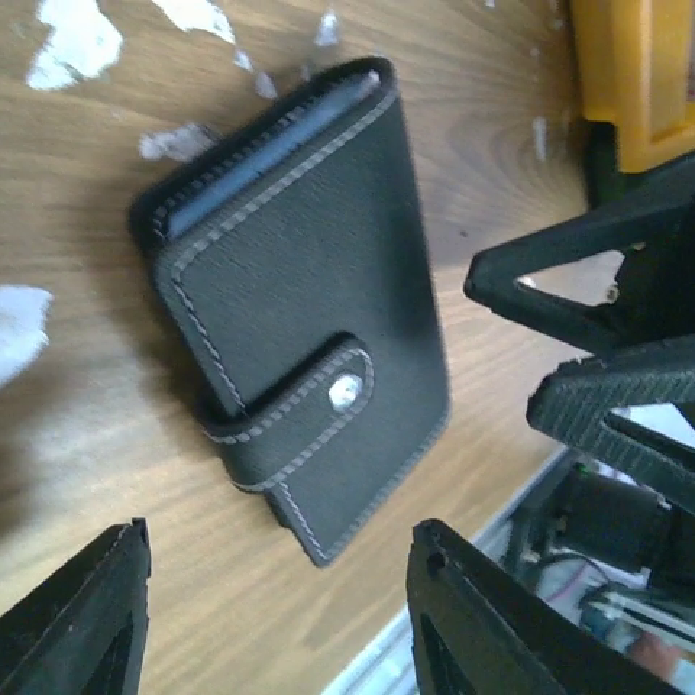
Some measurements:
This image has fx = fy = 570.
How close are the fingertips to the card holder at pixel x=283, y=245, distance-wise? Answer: approx. 5.6 centimetres
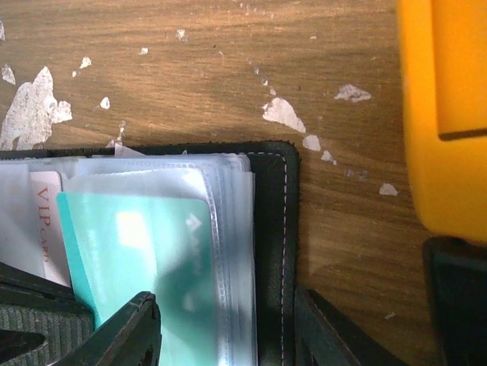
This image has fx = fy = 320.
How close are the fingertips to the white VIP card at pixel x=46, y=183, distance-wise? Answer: approx. 8.5 centimetres
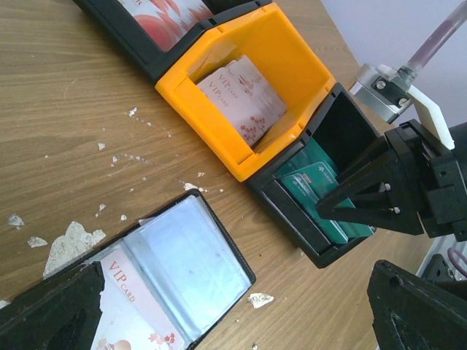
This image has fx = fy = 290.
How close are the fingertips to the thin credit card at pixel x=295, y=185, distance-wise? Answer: approx. 18.9 centimetres
